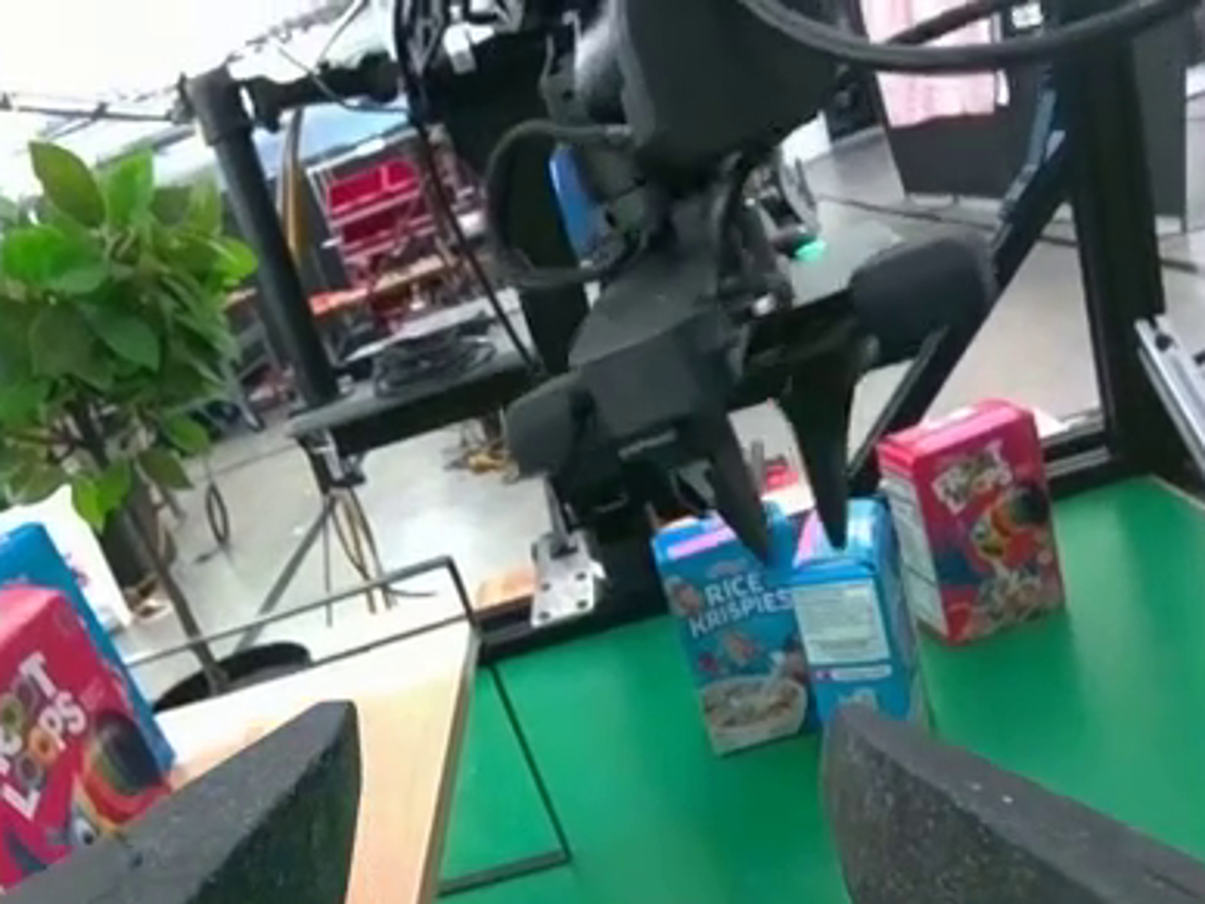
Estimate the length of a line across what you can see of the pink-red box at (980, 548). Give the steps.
True span ≈ 12.7 cm
Edges: (949, 413), (999, 628)
Span in the image = √((999 − 949)² + (628 − 413)²) = 221 px
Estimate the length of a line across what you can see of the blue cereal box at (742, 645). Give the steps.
True span ≈ 12.9 cm
Edges: (704, 519), (771, 739)
Span in the image = √((771 − 704)² + (739 − 519)²) = 230 px
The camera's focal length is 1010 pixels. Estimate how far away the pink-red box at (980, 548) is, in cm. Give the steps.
Depth = focal length × true span / span in the image = 1010 × 12.7 / 221 = 58.0 cm
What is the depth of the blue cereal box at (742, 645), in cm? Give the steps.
Depth = focal length × true span / span in the image = 1010 × 12.9 / 230 = 56.6 cm
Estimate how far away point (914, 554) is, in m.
0.57
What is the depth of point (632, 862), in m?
0.51
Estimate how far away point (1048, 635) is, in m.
0.56
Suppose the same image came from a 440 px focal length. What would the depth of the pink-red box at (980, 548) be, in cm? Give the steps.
Depth = focal length × true span / span in the image = 440 × 12.7 / 221 = 25.3 cm
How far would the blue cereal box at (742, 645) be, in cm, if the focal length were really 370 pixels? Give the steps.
Depth = focal length × true span / span in the image = 370 × 12.9 / 230 = 20.8 cm
